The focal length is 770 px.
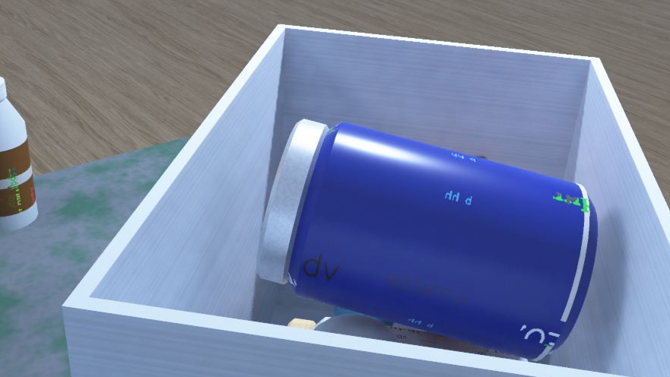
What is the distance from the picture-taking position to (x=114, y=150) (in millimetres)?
2410

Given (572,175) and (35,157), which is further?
(35,157)

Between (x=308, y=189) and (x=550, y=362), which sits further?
(x=550, y=362)

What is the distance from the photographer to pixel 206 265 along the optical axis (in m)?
0.368

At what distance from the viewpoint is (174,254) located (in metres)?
0.315

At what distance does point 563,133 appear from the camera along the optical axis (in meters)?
0.491

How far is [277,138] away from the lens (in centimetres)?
50.6

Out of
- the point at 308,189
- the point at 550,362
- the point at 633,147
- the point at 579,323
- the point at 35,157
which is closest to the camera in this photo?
the point at 308,189

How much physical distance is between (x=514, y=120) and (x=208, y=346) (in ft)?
1.039

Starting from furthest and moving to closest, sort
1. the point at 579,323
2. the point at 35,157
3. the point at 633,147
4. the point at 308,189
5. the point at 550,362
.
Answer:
1. the point at 35,157
2. the point at 550,362
3. the point at 579,323
4. the point at 633,147
5. the point at 308,189

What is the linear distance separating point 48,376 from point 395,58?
0.309 metres

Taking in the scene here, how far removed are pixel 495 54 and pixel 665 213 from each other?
197 millimetres

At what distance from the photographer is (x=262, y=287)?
522mm

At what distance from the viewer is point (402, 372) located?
222 mm

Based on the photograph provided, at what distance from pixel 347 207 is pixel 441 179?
1.67 inches

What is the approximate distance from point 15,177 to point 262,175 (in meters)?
0.280

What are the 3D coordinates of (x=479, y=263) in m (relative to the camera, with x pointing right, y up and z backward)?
(0.060, -0.031, -0.318)

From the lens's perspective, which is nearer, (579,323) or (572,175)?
(579,323)

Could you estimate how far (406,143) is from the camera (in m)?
0.346

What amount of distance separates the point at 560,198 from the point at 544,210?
0.039 ft

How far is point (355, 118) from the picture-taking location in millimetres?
508

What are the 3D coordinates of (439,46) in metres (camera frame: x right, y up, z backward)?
(0.064, 0.088, -0.477)

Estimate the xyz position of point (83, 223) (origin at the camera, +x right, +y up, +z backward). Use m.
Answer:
(-0.222, -0.031, -0.679)
